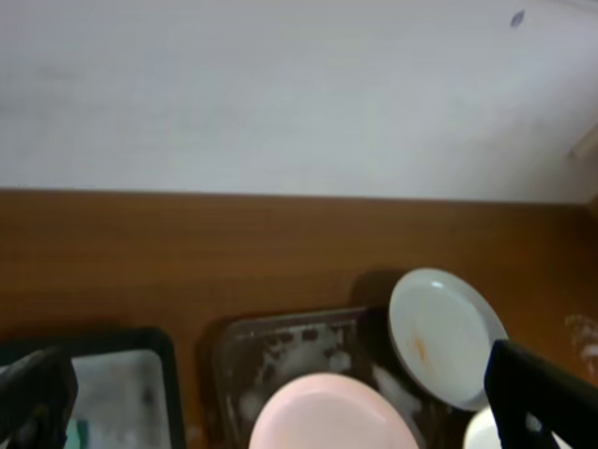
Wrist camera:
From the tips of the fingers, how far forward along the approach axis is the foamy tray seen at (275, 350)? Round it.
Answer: 30 centimeters
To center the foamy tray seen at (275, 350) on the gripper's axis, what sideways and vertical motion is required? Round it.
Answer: Left by 1 centimeter, then down by 28 centimeters
